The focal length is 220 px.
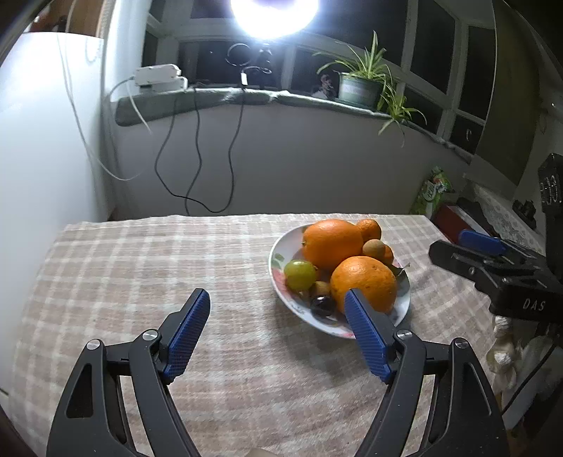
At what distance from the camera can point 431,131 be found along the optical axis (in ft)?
4.86

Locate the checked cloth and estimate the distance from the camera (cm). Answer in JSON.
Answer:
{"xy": [140, 267], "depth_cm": 23.9}

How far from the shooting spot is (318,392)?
155 mm

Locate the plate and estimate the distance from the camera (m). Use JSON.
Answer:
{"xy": [278, 246], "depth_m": 0.262}

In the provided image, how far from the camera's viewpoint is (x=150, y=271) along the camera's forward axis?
23.7cm

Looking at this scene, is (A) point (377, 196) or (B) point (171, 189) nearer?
(B) point (171, 189)

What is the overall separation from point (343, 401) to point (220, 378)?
11.4 cm

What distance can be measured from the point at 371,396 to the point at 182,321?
0.19 metres

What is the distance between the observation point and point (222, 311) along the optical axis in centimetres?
21.6

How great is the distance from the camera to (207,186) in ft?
1.91

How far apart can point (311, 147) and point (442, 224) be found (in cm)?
68.1

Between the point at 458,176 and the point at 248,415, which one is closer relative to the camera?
the point at 248,415

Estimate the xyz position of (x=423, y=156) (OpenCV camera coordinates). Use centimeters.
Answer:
(60.3, -32.1, 70.7)

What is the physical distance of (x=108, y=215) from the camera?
488 mm

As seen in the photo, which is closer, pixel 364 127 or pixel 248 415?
pixel 248 415

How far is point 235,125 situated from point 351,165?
395 mm

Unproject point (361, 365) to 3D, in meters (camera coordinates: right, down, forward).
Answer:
(0.085, 0.133, 0.178)

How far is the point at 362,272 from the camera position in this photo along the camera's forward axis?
19.5 cm

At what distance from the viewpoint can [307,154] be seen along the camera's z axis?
60.8 centimetres
